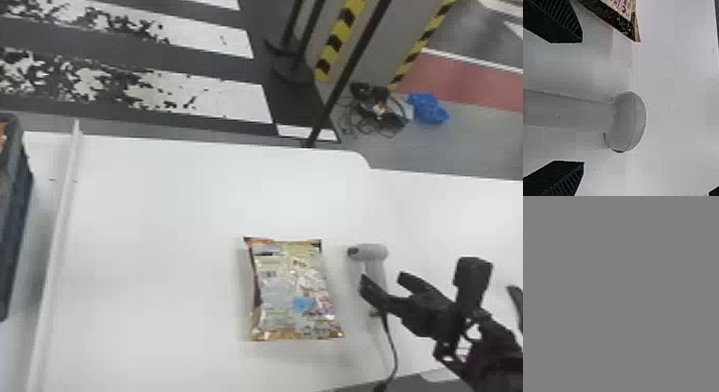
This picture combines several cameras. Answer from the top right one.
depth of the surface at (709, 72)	0.482 meters
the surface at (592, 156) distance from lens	0.279 meters
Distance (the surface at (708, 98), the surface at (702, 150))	0.119 meters
